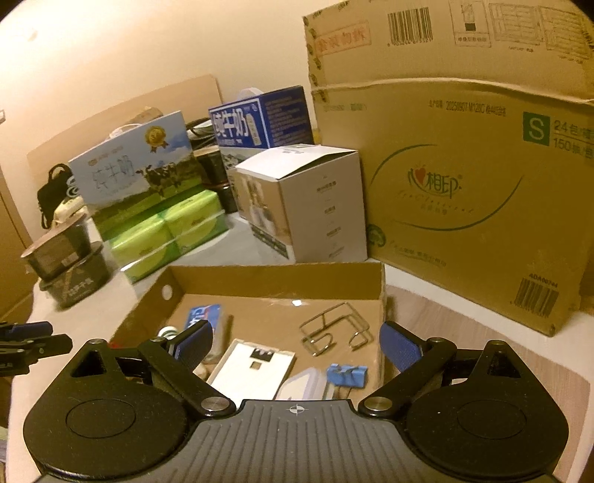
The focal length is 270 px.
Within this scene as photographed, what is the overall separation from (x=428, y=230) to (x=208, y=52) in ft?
6.15

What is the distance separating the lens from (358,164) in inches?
14.13

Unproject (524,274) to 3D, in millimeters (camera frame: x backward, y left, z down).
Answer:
(-237, -260, 20)

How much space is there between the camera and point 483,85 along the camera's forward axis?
0.18m

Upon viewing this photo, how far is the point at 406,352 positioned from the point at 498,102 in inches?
9.64

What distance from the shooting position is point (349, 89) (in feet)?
1.01

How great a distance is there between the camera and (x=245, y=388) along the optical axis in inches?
11.37

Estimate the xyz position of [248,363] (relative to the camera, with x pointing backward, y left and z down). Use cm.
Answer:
(-31.8, 5.8, 12.9)

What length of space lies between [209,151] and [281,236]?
1.332 ft

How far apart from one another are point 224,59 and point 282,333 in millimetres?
1718

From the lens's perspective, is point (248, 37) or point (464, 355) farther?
point (248, 37)

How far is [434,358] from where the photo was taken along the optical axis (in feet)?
0.25

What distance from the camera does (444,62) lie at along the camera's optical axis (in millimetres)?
198

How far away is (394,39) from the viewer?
0.22 meters

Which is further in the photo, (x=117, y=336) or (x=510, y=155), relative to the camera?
(x=117, y=336)

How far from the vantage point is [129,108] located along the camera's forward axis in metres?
1.25

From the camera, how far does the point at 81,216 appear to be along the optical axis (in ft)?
1.61

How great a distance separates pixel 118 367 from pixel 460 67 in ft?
1.07

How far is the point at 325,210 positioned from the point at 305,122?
0.19 m

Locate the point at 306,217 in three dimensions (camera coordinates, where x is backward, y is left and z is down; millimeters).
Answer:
(-341, -12, -49)

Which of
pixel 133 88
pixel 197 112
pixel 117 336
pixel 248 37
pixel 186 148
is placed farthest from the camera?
pixel 197 112

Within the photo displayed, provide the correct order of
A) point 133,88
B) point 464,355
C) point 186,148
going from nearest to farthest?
point 464,355
point 186,148
point 133,88

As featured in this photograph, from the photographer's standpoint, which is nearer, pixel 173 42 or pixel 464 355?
pixel 464 355
